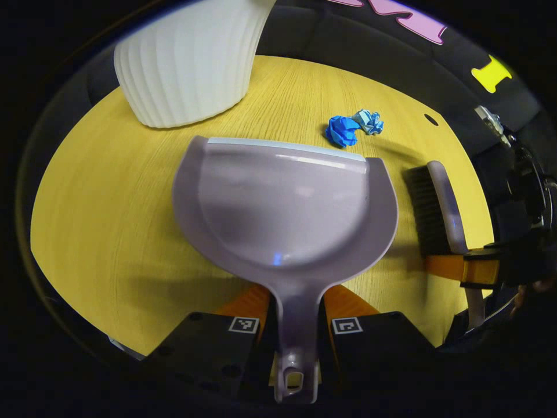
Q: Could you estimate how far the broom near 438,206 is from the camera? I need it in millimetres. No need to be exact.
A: 169mm
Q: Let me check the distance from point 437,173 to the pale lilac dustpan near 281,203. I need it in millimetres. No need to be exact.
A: 206mm
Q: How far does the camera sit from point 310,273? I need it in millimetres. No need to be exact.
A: 129mm
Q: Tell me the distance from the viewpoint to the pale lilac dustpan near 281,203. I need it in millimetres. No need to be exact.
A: 163mm
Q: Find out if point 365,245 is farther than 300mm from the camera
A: no
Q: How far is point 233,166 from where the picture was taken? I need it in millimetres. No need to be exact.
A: 166mm
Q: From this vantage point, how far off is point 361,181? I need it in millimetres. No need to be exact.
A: 169mm
